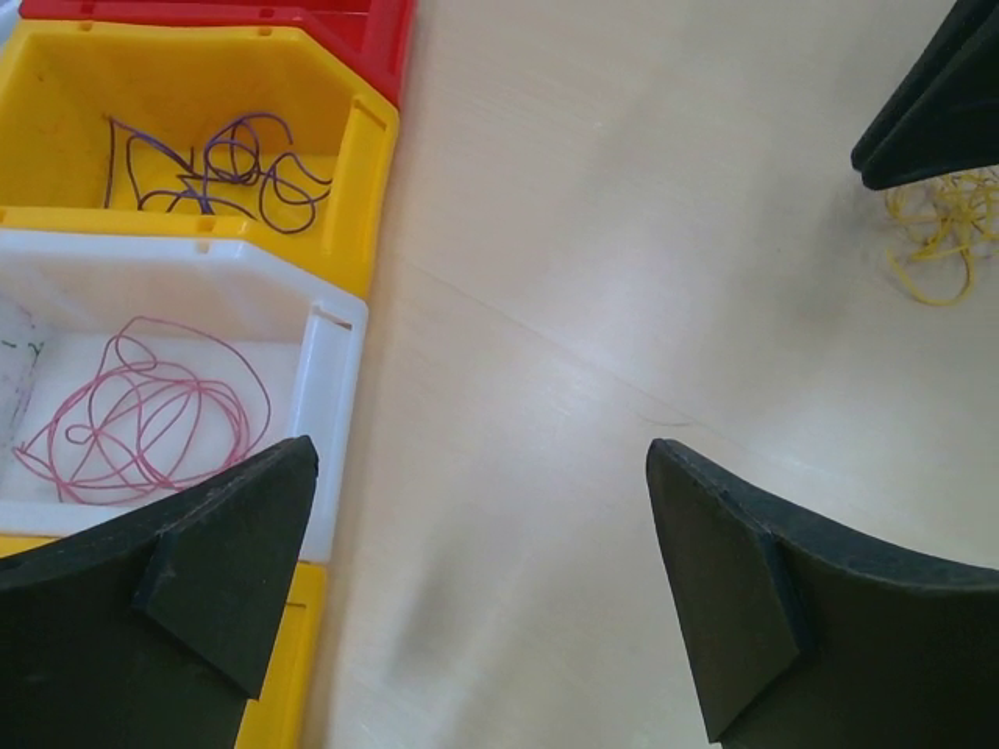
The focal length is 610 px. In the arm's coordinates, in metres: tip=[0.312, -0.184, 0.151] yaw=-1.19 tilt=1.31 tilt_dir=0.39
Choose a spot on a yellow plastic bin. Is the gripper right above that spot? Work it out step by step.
Yellow plastic bin: pixel (175, 85)
Going straight down, the gripper lands at: (505, 543)
Gap right in the image ≈ -0.167 m
Gap up in the image ≈ 0.223 m
Image right, in the arm's axes = (cos(yaw), sin(yaw)) = (cos(-1.19), sin(-1.19)) = (0.372, -0.928)
Image up, in the arm's axes = (-sin(yaw), cos(yaw)) = (0.928, 0.372)
Move = gap right * image right + gap up * image up = -0.167 * (0.372, -0.928) + 0.223 * (0.928, 0.372) = (0.145, 0.238) m
New position = tip + move = (0.312, -0.184) + (0.145, 0.238) = (0.457, 0.054) m
Length of the move = sqrt(0.145^2 + 0.238^2) = 0.279 m
Lined up (within 0.02 m)? 0.279 >= 0.02, so no
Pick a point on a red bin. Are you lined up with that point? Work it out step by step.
Red bin: pixel (383, 27)
Going straight down, the gripper lands at: (505, 543)
Gap right in the image ≈ -0.065 m
Gap up in the image ≈ 0.275 m
Image right, in the arm's axes = (cos(yaw), sin(yaw)) = (cos(-1.19), sin(-1.19)) = (0.372, -0.928)
Image up, in the arm's axes = (-sin(yaw), cos(yaw)) = (0.928, 0.372)
Move = gap right * image right + gap up * image up = -0.065 * (0.372, -0.928) + 0.275 * (0.928, 0.372) = (0.231, 0.163) m
New position = tip + move = (0.312, -0.184) + (0.231, 0.163) = (0.543, -0.021) m
Length of the move = sqrt(0.231^2 + 0.163^2) = 0.283 m
Lined up (within 0.02 m)? 0.283 >= 0.02, so no
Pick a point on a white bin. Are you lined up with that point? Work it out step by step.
White bin: pixel (81, 284)
Going straight down, the gripper lands at: (505, 543)
Gap right in the image ≈ -0.184 m
Gap up in the image ≈ 0.103 m
Image right, in the arm's axes = (cos(yaw), sin(yaw)) = (cos(-1.19), sin(-1.19)) = (0.372, -0.928)
Image up, in the arm's axes = (-sin(yaw), cos(yaw)) = (0.928, 0.372)
Move = gap right * image right + gap up * image up = -0.184 * (0.372, -0.928) + 0.103 * (0.928, 0.372) = (0.027, 0.209) m
New position = tip + move = (0.312, -0.184) + (0.027, 0.209) = (0.339, 0.025) m
Length of the move = sqrt(0.027^2 + 0.209^2) = 0.211 m
Lined up (within 0.02 m)? 0.211 >= 0.02, so no
